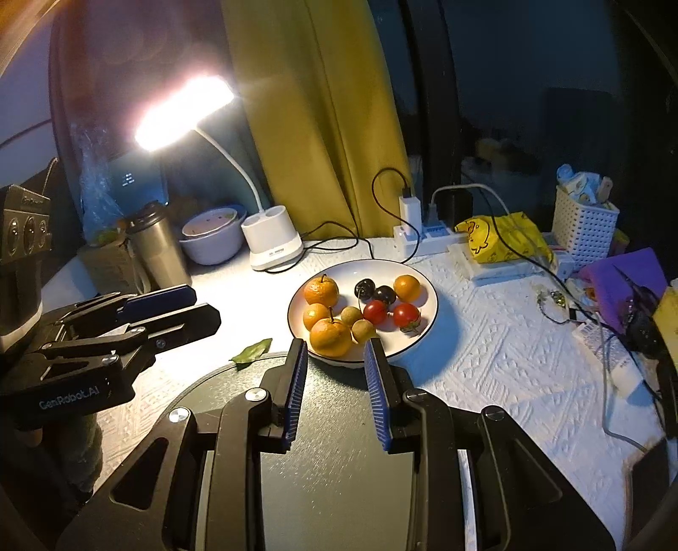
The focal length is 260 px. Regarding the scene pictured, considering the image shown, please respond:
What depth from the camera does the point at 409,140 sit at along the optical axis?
1.365 feet

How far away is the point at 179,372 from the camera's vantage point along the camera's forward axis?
27.9cm

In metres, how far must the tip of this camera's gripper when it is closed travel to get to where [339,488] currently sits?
0.13

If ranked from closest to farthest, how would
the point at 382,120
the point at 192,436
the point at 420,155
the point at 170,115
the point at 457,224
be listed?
the point at 192,436 → the point at 170,115 → the point at 382,120 → the point at 457,224 → the point at 420,155

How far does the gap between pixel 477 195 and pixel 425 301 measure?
20.7 centimetres

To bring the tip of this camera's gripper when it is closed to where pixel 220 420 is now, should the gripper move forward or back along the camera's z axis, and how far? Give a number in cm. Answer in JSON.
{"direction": "back", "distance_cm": 6.4}

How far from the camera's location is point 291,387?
0.278 ft

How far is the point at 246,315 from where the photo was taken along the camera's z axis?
0.36 metres

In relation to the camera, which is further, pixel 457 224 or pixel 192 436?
pixel 457 224

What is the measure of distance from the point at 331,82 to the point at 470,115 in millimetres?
257

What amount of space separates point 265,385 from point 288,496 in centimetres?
15.5

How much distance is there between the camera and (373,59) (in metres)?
0.26

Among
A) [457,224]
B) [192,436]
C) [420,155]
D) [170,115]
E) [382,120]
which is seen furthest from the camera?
[420,155]

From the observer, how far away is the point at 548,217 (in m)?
0.45

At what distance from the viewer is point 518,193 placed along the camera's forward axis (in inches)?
17.29

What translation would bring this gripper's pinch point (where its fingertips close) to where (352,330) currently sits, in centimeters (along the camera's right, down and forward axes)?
(1.6, 1.9, 14.1)

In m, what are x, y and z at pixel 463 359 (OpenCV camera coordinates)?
(0.133, 0.086, 0.241)

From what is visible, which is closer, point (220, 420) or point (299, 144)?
point (220, 420)

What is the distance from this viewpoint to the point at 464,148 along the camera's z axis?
40.1 cm

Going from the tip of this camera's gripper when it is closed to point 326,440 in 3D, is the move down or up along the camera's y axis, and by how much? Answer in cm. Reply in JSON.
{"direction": "down", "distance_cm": 10.6}

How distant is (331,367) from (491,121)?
0.50 meters

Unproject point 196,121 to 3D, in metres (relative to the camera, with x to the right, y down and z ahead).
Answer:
(-0.189, -0.211, 0.270)

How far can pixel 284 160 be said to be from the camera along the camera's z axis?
41.5cm

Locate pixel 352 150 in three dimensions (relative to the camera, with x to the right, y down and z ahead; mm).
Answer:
(26, -204, 387)

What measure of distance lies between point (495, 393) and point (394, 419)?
197mm

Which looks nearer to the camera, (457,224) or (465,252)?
(465,252)

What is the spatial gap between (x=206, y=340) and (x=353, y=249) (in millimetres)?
287
